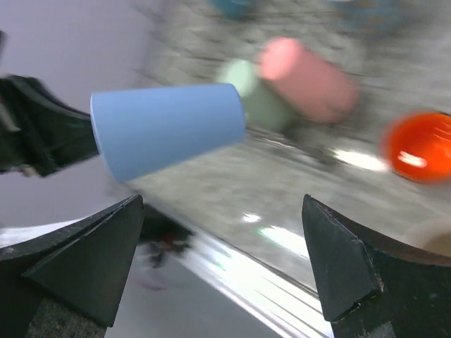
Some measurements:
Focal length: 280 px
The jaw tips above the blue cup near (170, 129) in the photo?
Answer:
No.
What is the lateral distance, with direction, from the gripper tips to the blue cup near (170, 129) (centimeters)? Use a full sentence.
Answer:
The lateral move that lines the hand up with the blue cup near (170, 129) is 4.8 centimetres left.
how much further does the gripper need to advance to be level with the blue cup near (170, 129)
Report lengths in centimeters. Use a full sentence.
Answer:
The gripper's remaining advance to be level with the blue cup near (170, 129) is 9.6 centimetres.
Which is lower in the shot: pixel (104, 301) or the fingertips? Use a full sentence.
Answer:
Pixel (104, 301) is lower in the shot.
